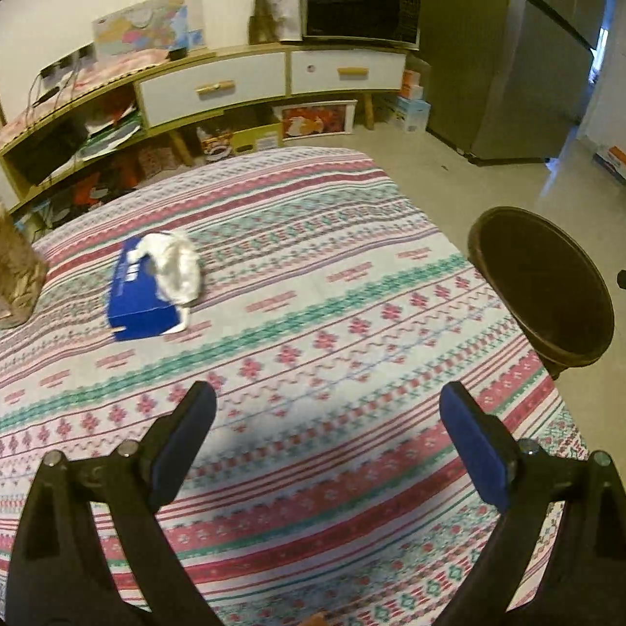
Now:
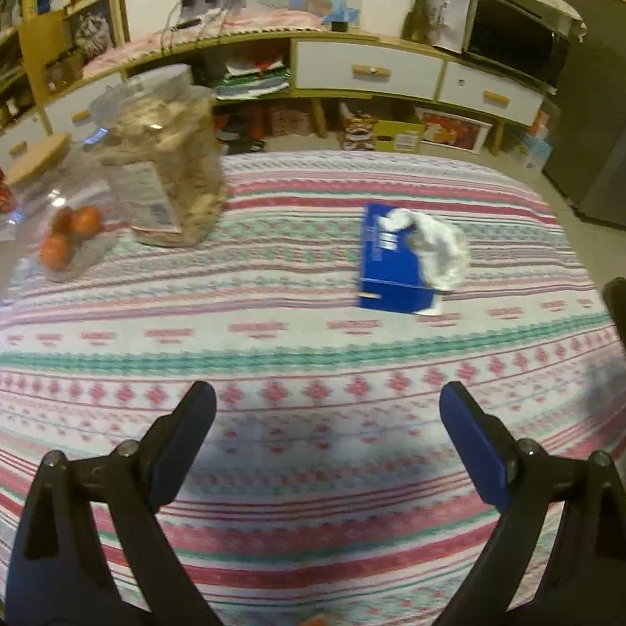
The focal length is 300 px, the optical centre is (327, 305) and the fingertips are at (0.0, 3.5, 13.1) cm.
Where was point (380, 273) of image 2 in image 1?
[122, 307]
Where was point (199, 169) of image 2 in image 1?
[10, 260]
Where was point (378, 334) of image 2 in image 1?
[132, 362]
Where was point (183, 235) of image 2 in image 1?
[16, 316]
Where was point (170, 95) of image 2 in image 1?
out of view
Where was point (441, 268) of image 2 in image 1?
[176, 282]
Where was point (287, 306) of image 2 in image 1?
[72, 355]
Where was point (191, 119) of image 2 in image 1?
out of view
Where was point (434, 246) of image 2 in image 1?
[162, 265]
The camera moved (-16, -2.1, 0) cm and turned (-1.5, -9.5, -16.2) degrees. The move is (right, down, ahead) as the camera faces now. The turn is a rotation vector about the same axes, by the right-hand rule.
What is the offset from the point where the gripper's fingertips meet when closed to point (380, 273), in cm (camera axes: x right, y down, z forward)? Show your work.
Same point in image 1: (122, 307)
Lens distortion: too large to triangulate
Estimated depth ~ 21.6 cm
Right of the camera = (x - centre x) * depth / focal length = (380 - 327) * 21.6 / 300 = 3.8 cm
Down from the camera = (y - centre y) * depth / focal length = (273 - 305) * 21.6 / 300 = -2.3 cm
Offset = (right, down, depth) - fingertips = (3.8, -2.3, 21.6) - (0.0, 3.5, 13.1) = (3.8, -5.8, 8.5) cm
If I closed now, would that point be between the fingertips? no
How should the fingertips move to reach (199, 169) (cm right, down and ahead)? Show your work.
Same point in image 1: (10, 260)
Lens distortion: too large to triangulate
Estimated depth ~ 21.3 cm
Right of the camera ~ -10.5 cm
Down from the camera ~ -11.2 cm
Offset = (right, down, depth) - fingertips = (-10.5, -11.2, 21.3) - (0.0, 3.5, 13.1) = (-10.5, -14.7, 8.2) cm
If I closed now, would that point be between the fingertips? no
